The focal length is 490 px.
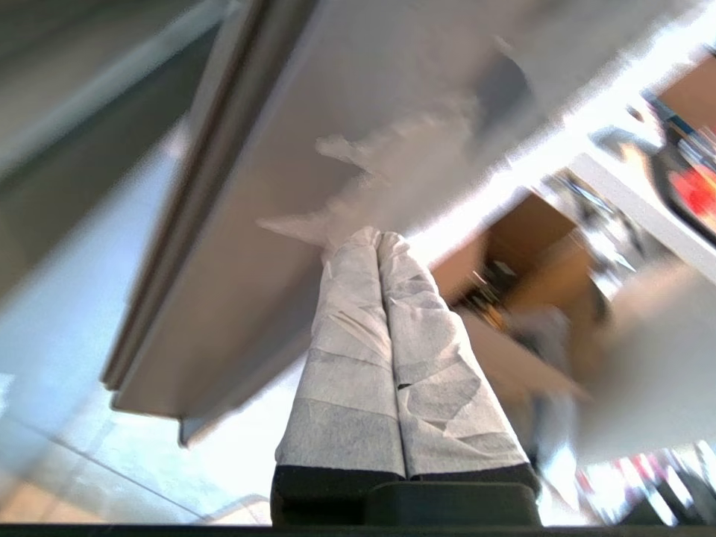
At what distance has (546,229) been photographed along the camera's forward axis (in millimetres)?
1551

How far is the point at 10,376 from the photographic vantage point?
1.280 feet

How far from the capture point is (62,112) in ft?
1.21

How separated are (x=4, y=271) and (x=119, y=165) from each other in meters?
0.13

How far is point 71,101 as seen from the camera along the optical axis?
0.38 m

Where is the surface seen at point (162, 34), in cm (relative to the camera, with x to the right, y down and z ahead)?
(-19.6, -23.3, 47.5)

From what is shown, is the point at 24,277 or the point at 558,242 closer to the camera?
the point at 24,277

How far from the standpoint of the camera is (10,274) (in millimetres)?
325

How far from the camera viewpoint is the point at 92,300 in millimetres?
442

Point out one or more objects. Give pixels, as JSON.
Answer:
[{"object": "door", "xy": [274, 246]}]

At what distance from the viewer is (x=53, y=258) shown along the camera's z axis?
0.35 meters

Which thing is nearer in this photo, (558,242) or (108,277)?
(108,277)

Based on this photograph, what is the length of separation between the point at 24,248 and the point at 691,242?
2.930ft

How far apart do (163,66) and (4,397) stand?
1.142ft

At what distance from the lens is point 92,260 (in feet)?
1.28

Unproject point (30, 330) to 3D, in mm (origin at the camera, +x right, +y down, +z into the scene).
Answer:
(-261, 50, 370)

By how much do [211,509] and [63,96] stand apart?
2.887ft

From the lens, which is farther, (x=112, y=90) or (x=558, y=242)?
(x=558, y=242)
